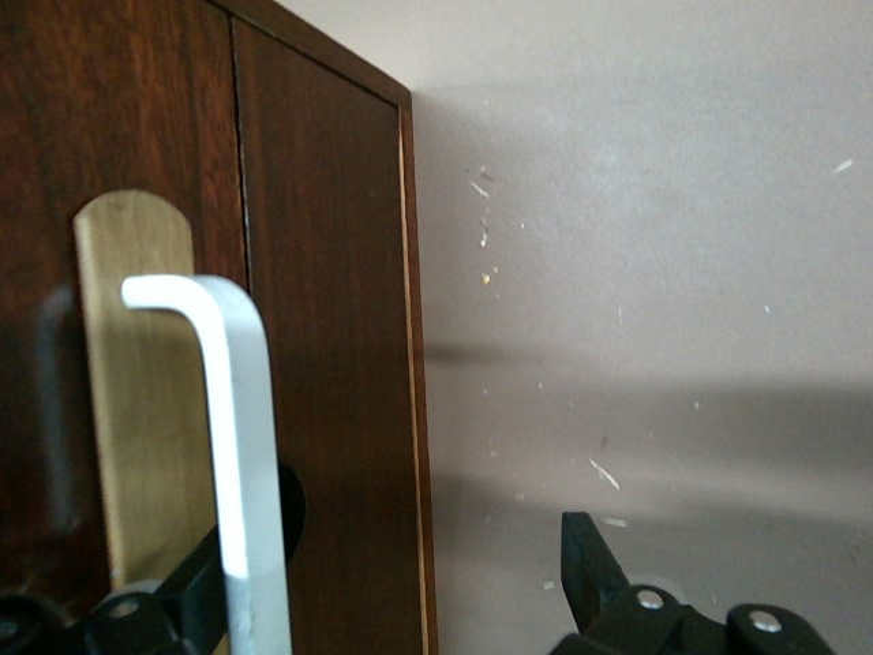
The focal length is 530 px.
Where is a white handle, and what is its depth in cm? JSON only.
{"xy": [223, 314], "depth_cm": 11.4}
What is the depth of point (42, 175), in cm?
10.9
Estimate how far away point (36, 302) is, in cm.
10.7
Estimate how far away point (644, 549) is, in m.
0.234
